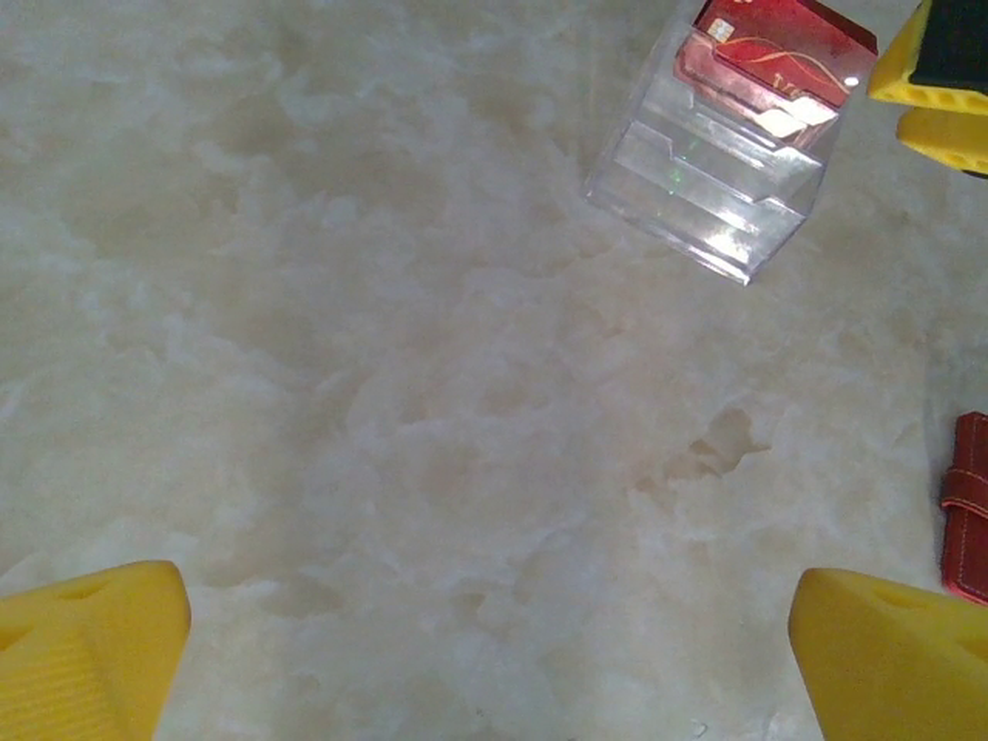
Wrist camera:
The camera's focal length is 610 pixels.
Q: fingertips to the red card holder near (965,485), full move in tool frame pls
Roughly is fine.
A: It's 0.25m to the right, 0.11m down and 0.19m forward.
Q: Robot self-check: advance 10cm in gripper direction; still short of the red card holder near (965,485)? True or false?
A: True.
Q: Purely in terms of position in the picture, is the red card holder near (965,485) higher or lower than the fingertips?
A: The red card holder near (965,485) is higher in the picture.
